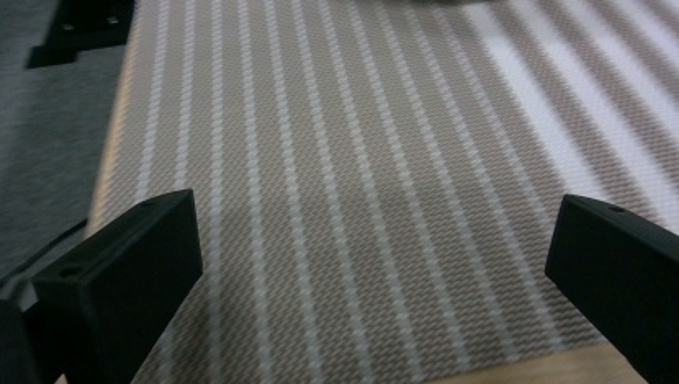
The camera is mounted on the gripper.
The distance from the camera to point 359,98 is 14.4cm.
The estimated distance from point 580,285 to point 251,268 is 8.8cm.
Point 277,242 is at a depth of 11.5cm.
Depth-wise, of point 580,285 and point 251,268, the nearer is point 580,285.
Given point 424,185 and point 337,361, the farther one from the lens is point 424,185.
